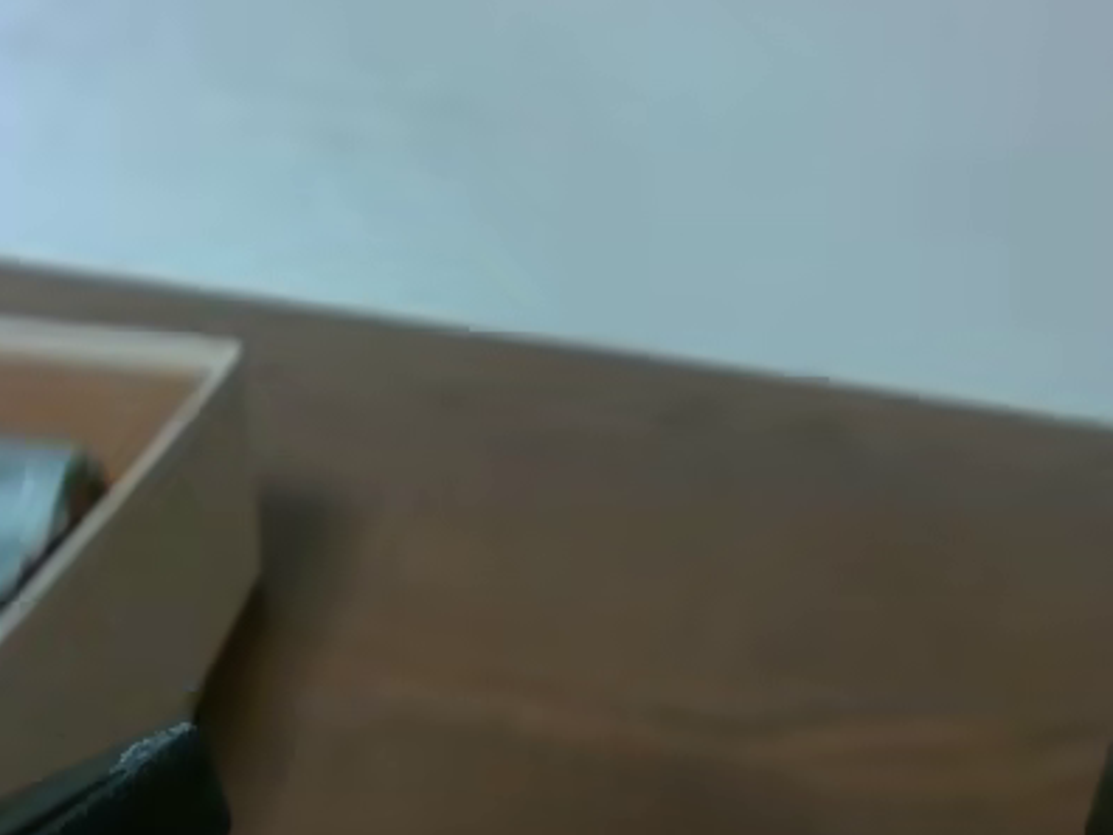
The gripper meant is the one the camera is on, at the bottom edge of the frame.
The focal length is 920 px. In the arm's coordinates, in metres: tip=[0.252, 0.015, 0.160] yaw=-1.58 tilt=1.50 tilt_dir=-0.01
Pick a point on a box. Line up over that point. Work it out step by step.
Box: at (116, 622)
Going straight down, the gripper lands: below the picture
Offset right in the picture ≈ -0.135 m
Offset up in the picture ≈ 0.128 m
Picture right, in the arm's axes = (cos(yaw), sin(yaw)) = (cos(-1.58), sin(-1.58)) = (-0.009, -1.000)
Picture up, in the arm's axes = (-sin(yaw), cos(yaw)) = (1.000, -0.009)
Move = offset right × picture right + offset up × picture up = -0.135 × (-0.009, -1.000) + 0.128 × (1.000, -0.009) = (0.129, 0.134) m
Target = tip + move = (0.252, 0.015) + (0.129, 0.134) = (0.381, 0.149) m
Length of the move = √(0.129² + 0.134²) = 0.186 m
Lined up before the move (within 0.02 m)? 0.186 ≥ 0.02, so no
